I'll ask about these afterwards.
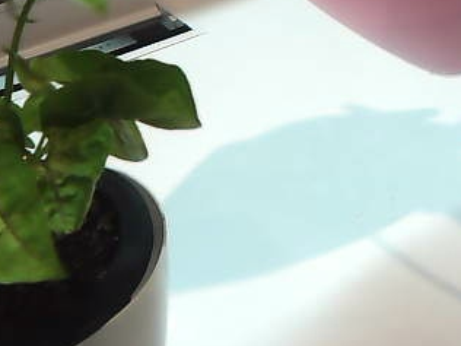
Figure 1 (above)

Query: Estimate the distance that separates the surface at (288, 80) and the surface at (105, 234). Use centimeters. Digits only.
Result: 37.6
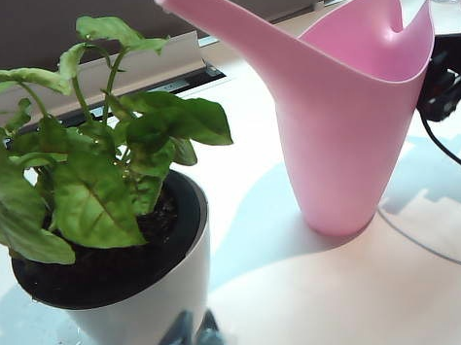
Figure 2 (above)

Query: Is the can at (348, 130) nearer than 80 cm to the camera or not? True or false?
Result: True.
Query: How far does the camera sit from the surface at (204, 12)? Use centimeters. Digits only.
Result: 24.2
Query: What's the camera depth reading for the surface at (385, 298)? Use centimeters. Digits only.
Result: 39.9
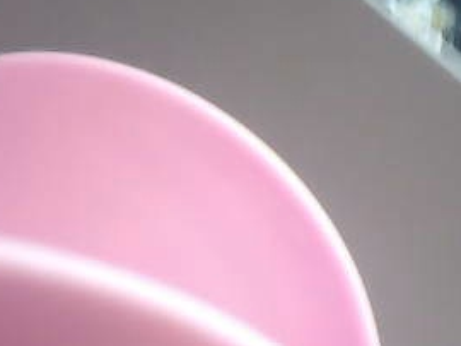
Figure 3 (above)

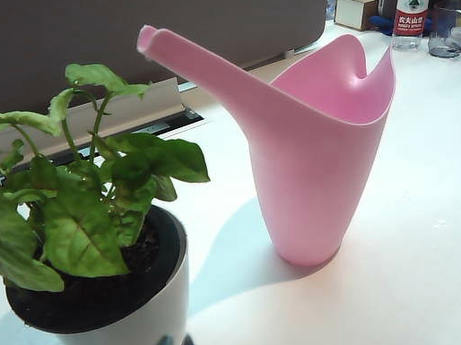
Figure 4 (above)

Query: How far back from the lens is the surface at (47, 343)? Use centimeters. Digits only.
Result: 39.5
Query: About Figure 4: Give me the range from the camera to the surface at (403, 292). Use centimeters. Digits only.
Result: 42.2
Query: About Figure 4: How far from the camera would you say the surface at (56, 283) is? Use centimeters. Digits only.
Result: 19.2
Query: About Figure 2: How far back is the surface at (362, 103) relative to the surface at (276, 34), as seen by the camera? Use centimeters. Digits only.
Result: 5.2
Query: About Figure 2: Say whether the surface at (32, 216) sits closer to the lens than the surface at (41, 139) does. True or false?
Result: True.
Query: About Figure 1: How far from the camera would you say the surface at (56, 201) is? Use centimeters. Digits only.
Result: 23.9
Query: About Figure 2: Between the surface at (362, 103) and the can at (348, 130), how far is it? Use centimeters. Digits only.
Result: 2.8
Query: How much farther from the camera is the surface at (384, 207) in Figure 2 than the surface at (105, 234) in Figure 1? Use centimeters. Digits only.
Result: 15.8
